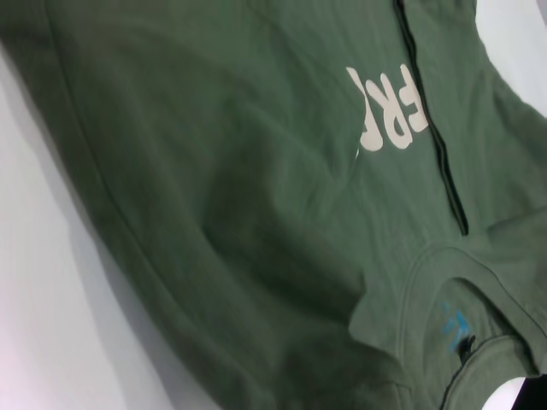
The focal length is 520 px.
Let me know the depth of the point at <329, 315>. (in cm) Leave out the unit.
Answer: 23.1
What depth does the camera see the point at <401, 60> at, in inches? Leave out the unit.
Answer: 14.8
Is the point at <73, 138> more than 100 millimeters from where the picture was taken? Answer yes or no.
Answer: yes
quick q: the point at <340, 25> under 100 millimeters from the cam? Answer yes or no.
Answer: no
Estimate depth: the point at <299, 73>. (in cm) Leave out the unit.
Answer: 26.1
